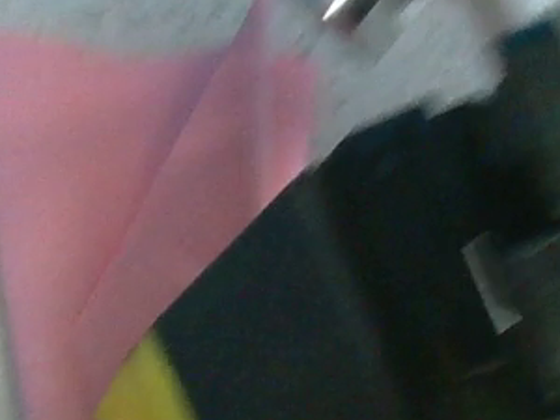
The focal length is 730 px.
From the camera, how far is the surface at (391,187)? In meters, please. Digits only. 0.110
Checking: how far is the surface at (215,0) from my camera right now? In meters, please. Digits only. 0.214
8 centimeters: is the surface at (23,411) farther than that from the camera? yes
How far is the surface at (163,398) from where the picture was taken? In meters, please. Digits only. 0.116
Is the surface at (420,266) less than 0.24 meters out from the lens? yes
